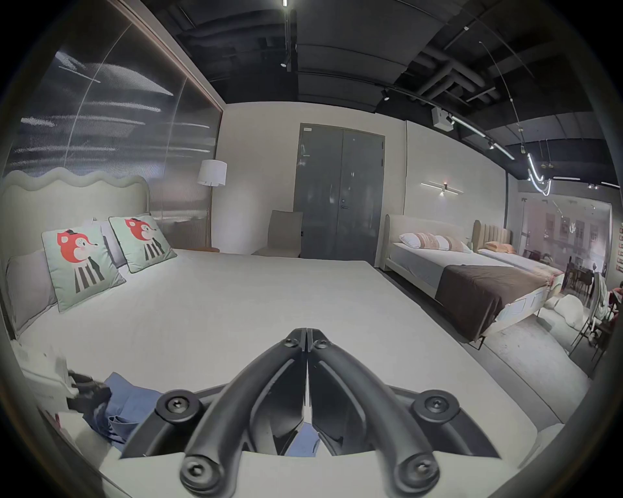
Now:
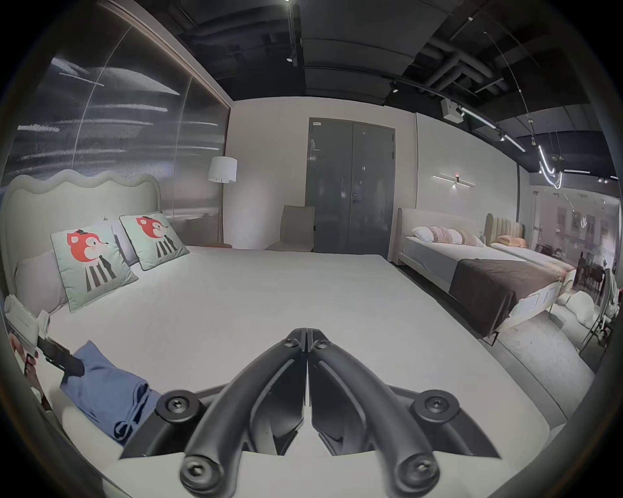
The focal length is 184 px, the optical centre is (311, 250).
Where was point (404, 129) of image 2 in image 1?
[394, 136]
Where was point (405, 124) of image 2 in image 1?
[395, 131]
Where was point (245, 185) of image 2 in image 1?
[234, 189]
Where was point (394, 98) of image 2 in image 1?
[385, 105]
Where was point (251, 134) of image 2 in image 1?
[242, 137]
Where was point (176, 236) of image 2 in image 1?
[163, 238]
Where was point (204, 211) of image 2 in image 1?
[193, 214]
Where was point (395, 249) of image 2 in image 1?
[382, 255]
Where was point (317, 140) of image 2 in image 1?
[307, 146]
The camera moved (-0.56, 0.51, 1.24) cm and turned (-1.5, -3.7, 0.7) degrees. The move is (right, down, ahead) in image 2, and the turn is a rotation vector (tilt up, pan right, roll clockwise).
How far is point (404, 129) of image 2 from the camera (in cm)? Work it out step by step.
In image 1: (394, 136)
Lens distortion: too large to triangulate
Estimated depth: about 249.2 cm
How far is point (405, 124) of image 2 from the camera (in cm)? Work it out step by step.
In image 1: (395, 131)
Lens distortion: too large to triangulate
Estimated depth: about 246.8 cm
